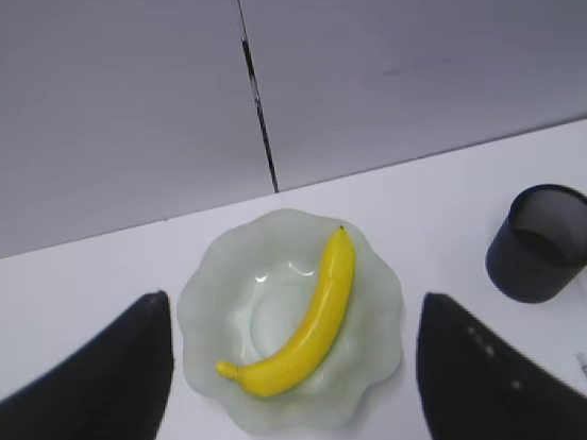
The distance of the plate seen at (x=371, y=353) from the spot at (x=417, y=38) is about 29.6 cm.
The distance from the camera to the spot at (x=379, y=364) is 49.3 cm.
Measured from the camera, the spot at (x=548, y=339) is 53.4 cm away.
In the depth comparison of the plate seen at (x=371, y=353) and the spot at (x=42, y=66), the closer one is the spot at (x=42, y=66).
